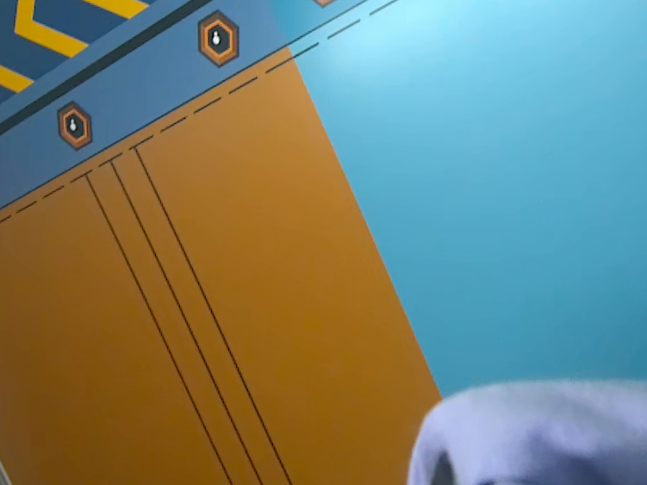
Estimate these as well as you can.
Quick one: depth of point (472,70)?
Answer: In camera coordinates, point (472,70) has a depth of 17.5 in.
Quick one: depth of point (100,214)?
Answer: In camera coordinates, point (100,214) has a depth of 27.3 in.
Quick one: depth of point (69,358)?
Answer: In camera coordinates, point (69,358) has a depth of 30.8 in.
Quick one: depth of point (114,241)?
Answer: In camera coordinates, point (114,241) has a depth of 27.4 in.
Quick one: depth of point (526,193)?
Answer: In camera coordinates, point (526,193) has a depth of 17.9 in.
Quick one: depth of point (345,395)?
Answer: In camera coordinates, point (345,395) has a depth of 23.9 in.
